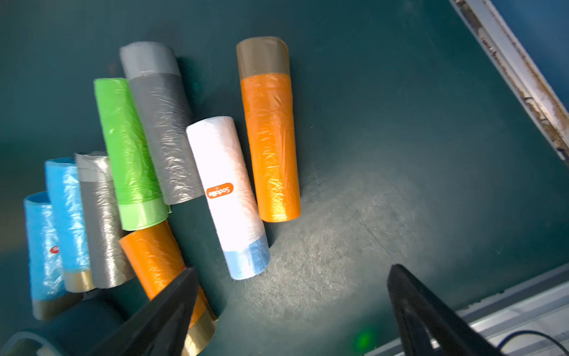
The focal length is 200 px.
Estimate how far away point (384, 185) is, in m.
0.20
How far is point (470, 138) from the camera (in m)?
0.18
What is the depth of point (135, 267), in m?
0.22
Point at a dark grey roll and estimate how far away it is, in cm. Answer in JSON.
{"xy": [147, 58], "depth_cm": 18.2}
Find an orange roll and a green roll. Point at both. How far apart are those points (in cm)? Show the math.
Orange roll: pixel (261, 52), depth: about 16.0 cm
Green roll: pixel (143, 209), depth: about 21.2 cm
Gap across the image: about 18.3 cm
Depth gap = 21.2 - 16.0 = 5.2 cm
Total distance = sqrt(gap across the image^2 + depth gap^2) = sqrt(18.3^2 + 5.2^2) = 19.0 cm
